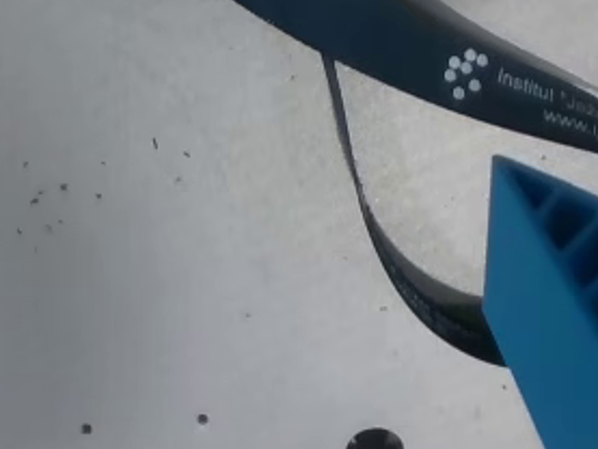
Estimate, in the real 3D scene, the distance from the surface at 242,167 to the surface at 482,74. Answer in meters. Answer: 0.071 meters.
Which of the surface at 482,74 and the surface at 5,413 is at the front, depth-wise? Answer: The surface at 482,74.
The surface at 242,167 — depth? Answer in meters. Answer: 0.364 meters.
